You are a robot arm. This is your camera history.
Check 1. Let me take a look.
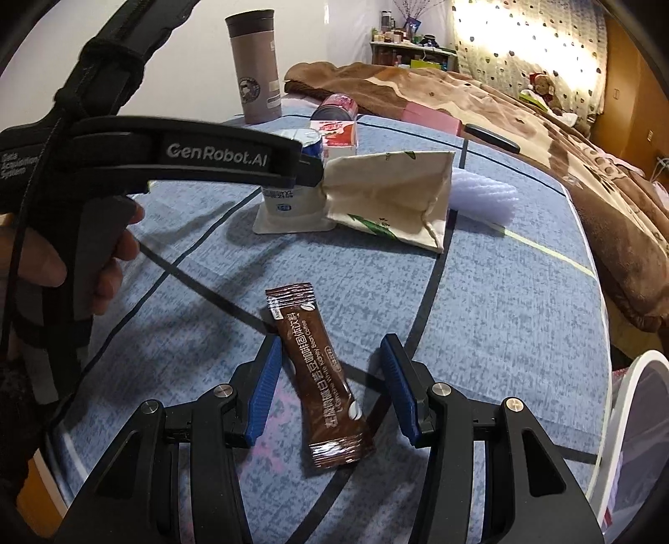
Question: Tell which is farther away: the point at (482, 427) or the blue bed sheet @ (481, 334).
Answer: Of the point at (482, 427) and the blue bed sheet @ (481, 334), the one sitting further away is the blue bed sheet @ (481, 334).

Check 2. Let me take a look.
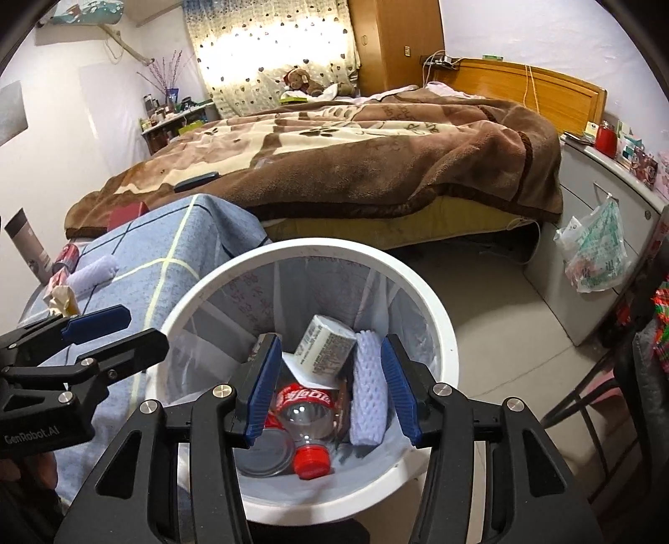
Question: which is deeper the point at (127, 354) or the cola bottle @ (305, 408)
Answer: When the point at (127, 354) and the cola bottle @ (305, 408) are compared by camera distance, the farther is the cola bottle @ (305, 408).

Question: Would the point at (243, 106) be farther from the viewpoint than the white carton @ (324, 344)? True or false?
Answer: true

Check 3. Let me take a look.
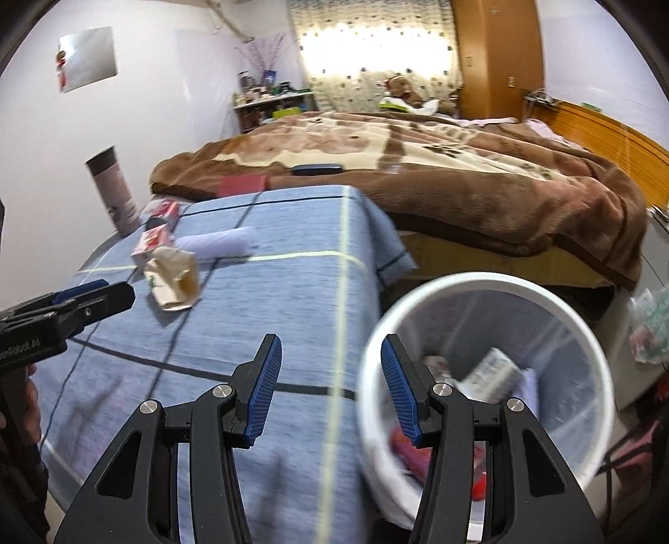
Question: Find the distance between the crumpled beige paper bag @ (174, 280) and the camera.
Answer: The image puts the crumpled beige paper bag @ (174, 280) at a depth of 9.8 in.

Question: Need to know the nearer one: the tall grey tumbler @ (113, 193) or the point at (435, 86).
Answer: From the camera's viewpoint, the closer of the tall grey tumbler @ (113, 193) and the point at (435, 86) is the tall grey tumbler @ (113, 193).

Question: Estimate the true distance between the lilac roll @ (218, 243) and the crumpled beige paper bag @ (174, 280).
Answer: Going straight from the lilac roll @ (218, 243) to the crumpled beige paper bag @ (174, 280) covers 2.7 in.

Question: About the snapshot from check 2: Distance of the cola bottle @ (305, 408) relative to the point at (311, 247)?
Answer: The cola bottle @ (305, 408) lies at a distance from the point at (311, 247) of about 5.9 in.

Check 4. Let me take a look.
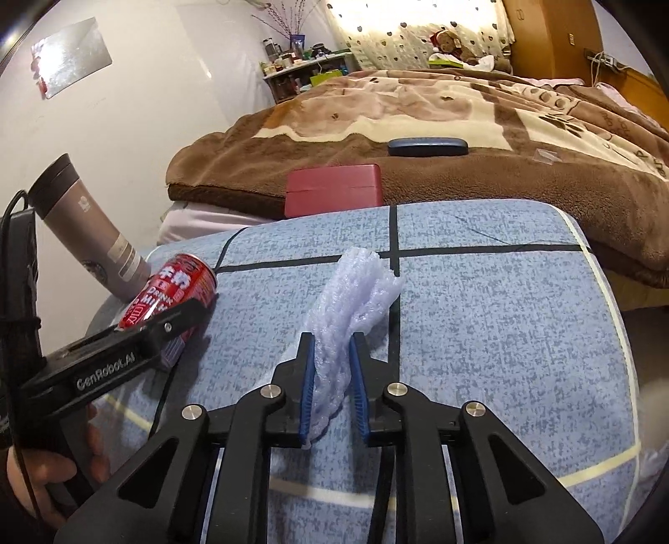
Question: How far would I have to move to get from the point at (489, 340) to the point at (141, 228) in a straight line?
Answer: A string stretched from the point at (489, 340) to the point at (141, 228) would measure 48.8 in.

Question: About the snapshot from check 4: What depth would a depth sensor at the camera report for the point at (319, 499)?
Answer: The range from the camera to the point at (319, 499) is 3.6 in.

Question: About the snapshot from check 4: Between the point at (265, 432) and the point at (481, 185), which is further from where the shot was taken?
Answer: Comparing how far the point at (481, 185) and the point at (265, 432) are from the camera, the farther is the point at (481, 185).

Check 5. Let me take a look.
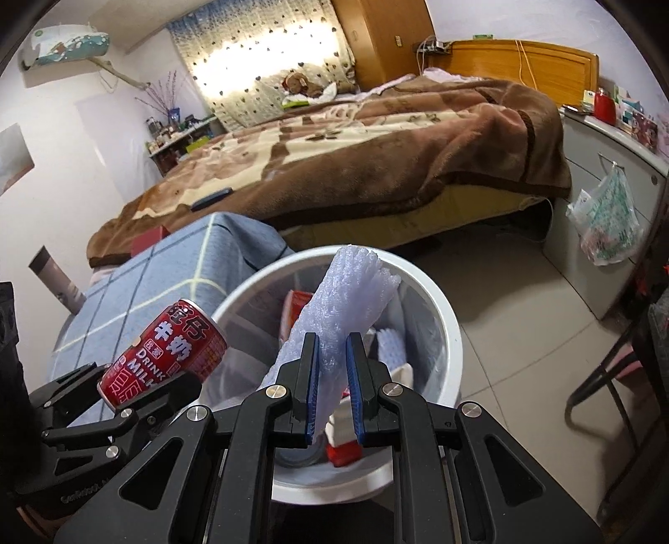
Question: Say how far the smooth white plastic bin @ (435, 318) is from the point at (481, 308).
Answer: The direct distance between the smooth white plastic bin @ (435, 318) and the point at (481, 308) works out to 24.9 in.

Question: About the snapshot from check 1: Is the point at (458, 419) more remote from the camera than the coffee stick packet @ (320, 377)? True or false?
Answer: false

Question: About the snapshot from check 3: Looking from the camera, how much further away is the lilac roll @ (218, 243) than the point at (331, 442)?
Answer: The depth gap between the point at (331, 442) and the farther lilac roll @ (218, 243) is 5.7 in.

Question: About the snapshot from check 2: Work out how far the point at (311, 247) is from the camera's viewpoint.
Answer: The image puts the point at (311, 247) at a depth of 9.8 in.

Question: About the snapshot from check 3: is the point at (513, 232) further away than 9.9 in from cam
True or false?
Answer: true

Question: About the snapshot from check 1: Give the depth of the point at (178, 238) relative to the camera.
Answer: The point at (178, 238) appears at a camera distance of 7.1 in.

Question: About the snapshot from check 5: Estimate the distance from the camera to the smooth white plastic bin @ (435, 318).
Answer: Relative to the camera, the smooth white plastic bin @ (435, 318) sits at a depth of 7.6 in.

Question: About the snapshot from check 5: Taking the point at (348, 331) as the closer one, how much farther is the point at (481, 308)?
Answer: From the camera, the point at (481, 308) is more distant than the point at (348, 331) by 22.5 in.

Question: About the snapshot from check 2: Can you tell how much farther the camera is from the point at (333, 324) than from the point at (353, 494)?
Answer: The distance from the camera to the point at (333, 324) exceeds that to the point at (353, 494) by 6.2 in.

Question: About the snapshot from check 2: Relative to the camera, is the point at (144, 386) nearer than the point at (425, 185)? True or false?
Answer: true

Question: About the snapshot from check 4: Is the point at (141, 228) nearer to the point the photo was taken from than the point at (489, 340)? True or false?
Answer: false

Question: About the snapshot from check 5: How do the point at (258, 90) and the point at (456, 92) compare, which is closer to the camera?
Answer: For the point at (258, 90) versus the point at (456, 92), closer to the camera is the point at (456, 92).

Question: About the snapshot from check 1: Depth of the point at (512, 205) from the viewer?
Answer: The point at (512, 205) appears at a camera distance of 6.1 in.

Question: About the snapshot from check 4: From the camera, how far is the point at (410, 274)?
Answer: The point at (410, 274) has a depth from the camera of 6.4 in.

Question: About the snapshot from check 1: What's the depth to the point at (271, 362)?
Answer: From the look of it, the point at (271, 362) is 3.9 in from the camera.

